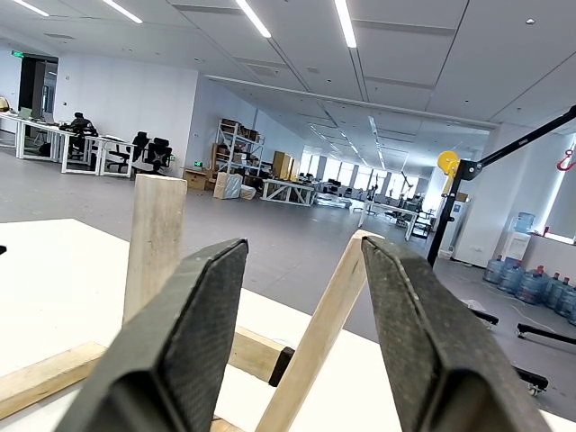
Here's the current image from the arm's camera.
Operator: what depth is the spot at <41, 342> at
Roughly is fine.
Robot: 32 cm
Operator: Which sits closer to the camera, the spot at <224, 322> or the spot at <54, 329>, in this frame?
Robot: the spot at <224, 322>
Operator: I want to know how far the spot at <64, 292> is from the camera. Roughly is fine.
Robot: 42 cm
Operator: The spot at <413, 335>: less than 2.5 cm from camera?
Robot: no
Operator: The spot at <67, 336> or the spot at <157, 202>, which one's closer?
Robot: the spot at <157, 202>
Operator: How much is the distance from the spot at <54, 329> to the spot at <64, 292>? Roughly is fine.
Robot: 10 cm
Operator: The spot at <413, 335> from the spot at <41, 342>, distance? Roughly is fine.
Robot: 43 cm
